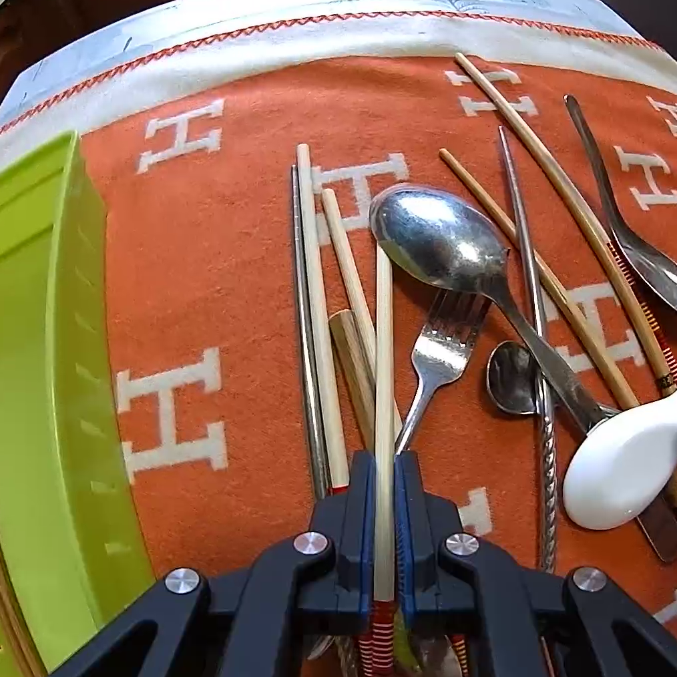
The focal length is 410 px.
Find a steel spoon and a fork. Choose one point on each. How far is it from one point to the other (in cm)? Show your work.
Steel spoon: at (669, 280), depth ≈ 15.7 cm
Fork: at (442, 350), depth ≈ 15.0 cm
Offset across the image ≈ 12.0 cm
Depth offset = 15.7 − 15.0 = 0.7 cm
Straight-line distance = √(offset across the image² + depth offset²) = √(12.0² + 0.7²) = 12.0 cm
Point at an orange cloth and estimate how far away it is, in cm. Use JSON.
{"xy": [197, 229], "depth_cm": 16.2}
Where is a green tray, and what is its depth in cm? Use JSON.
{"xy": [86, 539], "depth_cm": 8.8}
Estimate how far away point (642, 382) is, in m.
0.152
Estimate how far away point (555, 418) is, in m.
0.143
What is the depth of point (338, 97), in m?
0.188
